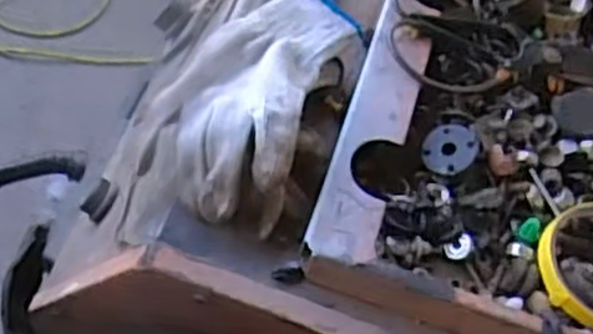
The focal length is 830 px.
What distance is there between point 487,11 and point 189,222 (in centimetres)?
28.5

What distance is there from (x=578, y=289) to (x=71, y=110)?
47.74 inches

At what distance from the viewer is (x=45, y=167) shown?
78.7 cm

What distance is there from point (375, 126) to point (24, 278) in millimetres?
356

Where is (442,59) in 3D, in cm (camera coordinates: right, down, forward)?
(10.7, -7.9, 61.9)

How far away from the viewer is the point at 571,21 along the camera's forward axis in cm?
64.3

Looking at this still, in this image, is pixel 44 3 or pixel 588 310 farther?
pixel 44 3

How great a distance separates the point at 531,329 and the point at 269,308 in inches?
5.97

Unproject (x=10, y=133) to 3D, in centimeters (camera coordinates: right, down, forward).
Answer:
(-54.0, -6.1, 153.5)

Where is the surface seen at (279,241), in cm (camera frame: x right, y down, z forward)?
(-1.1, 4.7, 53.0)

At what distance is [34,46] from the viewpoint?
1650 mm

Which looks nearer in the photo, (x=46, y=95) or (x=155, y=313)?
(x=155, y=313)

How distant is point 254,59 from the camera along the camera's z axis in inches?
22.06

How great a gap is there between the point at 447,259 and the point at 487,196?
51mm

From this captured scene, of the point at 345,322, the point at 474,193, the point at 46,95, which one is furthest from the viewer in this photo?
the point at 46,95

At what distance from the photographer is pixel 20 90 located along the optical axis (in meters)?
1.586

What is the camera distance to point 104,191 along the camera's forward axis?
0.654 metres

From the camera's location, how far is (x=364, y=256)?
1.653ft

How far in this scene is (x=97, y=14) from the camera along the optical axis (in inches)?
67.18

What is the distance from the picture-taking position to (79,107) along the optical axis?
5.132ft

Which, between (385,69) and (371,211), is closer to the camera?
(371,211)

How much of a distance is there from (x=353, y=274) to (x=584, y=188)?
0.183 m

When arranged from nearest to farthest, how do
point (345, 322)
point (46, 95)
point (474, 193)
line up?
point (345, 322), point (474, 193), point (46, 95)
